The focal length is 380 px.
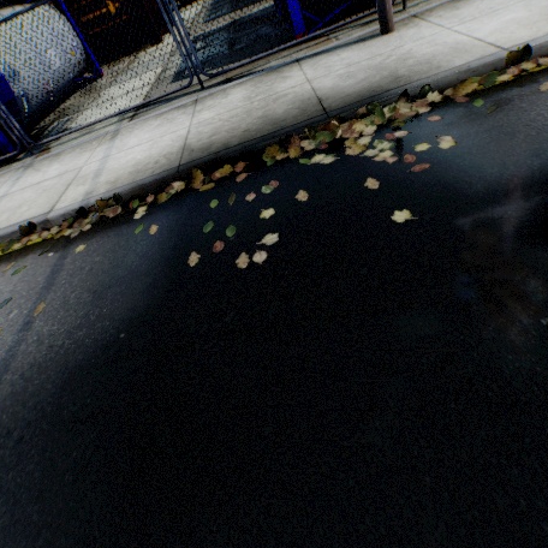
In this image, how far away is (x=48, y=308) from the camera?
11.7ft

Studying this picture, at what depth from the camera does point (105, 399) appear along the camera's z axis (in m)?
2.57

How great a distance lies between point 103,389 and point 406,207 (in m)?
2.55

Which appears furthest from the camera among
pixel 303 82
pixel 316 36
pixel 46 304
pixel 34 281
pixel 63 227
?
pixel 316 36

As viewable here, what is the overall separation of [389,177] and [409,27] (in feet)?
12.3

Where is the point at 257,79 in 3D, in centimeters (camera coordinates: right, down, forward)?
(-28, -325, 609)

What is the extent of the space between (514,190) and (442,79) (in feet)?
6.29

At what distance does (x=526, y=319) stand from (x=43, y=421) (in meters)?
2.98

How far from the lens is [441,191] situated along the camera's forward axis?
2.97m

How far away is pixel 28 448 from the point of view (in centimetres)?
249

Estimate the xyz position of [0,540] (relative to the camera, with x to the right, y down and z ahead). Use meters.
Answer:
(-1.45, 1.39, 2.12)

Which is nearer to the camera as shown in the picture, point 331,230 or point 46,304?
point 331,230

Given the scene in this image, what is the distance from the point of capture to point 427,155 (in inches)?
133

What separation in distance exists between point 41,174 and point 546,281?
6956mm

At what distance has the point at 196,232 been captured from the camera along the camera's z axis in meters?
3.69

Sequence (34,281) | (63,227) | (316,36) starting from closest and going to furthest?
(34,281) < (63,227) < (316,36)

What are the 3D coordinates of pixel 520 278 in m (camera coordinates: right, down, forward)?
(1.38, 0.01, 2.24)

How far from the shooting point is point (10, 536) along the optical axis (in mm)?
2121

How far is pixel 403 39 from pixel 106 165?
183 inches

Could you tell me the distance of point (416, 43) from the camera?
4.90m

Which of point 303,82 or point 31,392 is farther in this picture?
point 303,82

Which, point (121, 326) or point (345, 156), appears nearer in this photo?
point (121, 326)

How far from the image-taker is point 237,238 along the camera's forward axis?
11.1 ft
